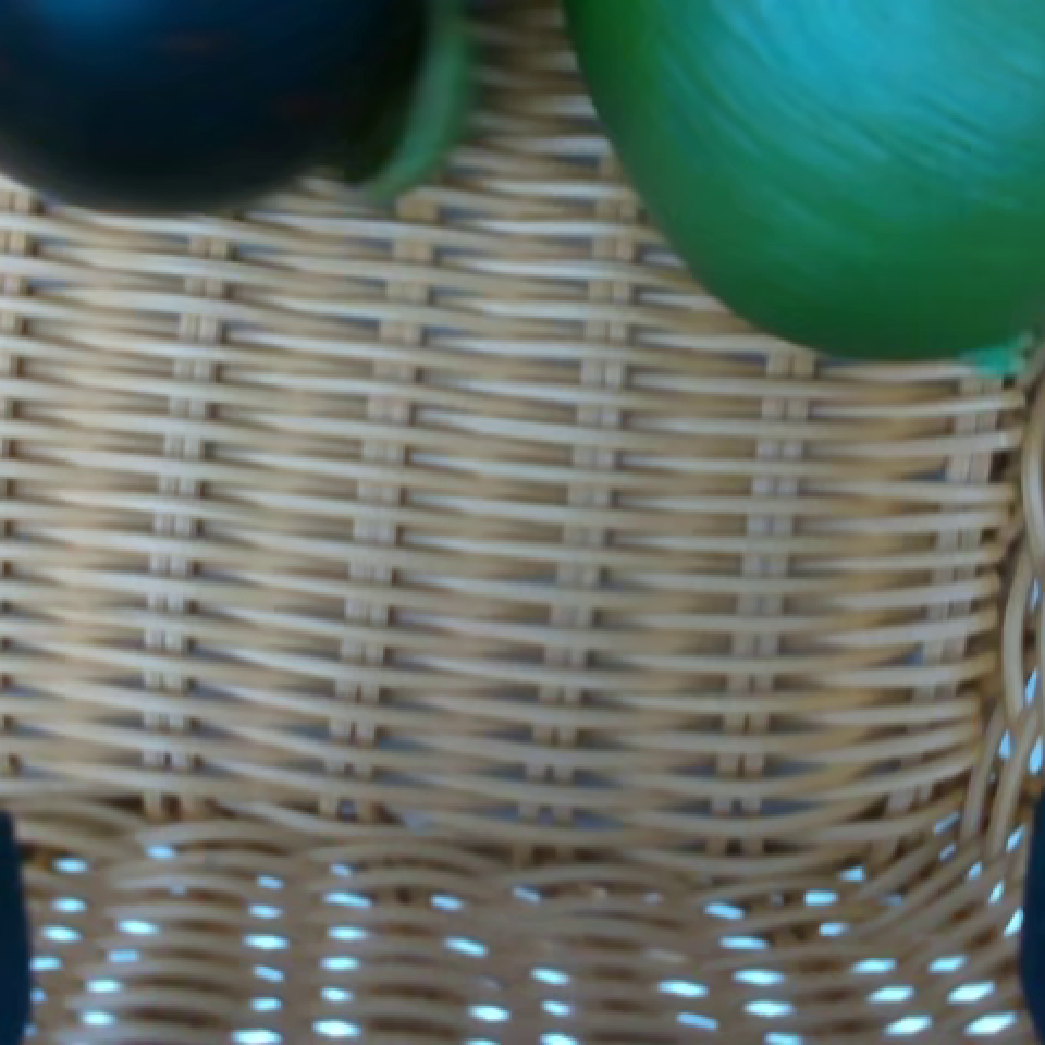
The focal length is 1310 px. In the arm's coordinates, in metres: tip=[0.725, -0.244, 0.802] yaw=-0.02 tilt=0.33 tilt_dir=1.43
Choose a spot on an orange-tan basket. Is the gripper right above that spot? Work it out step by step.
Orange-tan basket: pixel (443, 632)
Spot straight below the gripper: (498, 718)
Offset right in the image ≈ -0.007 m
Offset up in the image ≈ 0.012 m
Image right, in the arm's axes = (cos(yaw), sin(yaw)) = (cos(-0.02), sin(-0.02)) = (1.000, -0.020)
Image up, in the arm's axes = (-sin(yaw), cos(yaw)) = (0.020, 1.000)
Move = offset right · image right + offset up · image up = -0.007 · (1.000, -0.020) + 0.012 · (0.020, 1.000) = (-0.007, 0.012) m
Goal = tip + move = (0.725, -0.244) + (-0.007, 0.012) = (0.718, -0.232) m
Distance to move = √((-0.007)² + 0.012²) = 0.014 m
Lined up (within 0.02 m)? 0.014 < 0.02, so yes
